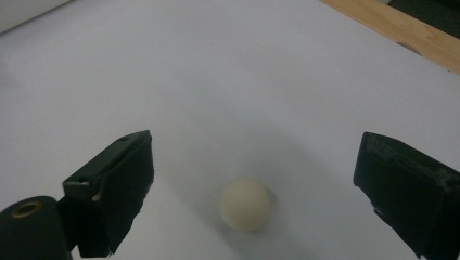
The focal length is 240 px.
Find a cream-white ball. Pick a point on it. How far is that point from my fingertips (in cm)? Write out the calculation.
Where the fingertips would meet: at (248, 143), depth: about 11.2 cm
Cream-white ball: at (244, 198), depth: about 17.7 cm
Forward = object depth - fingertip depth = 17.7 - 11.2 = 6.5 cm
Right of the fingertips: about 0.2 cm
Down from the fingertips: about 4.5 cm
Total distance = sqrt(forward^2 + right^2 + down^2) = sqrt(6.5^2 + 0.2^2 + 4.5^2) = 7.9 cm
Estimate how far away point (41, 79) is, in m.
0.253
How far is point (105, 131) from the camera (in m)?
0.229
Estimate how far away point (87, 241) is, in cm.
6.3
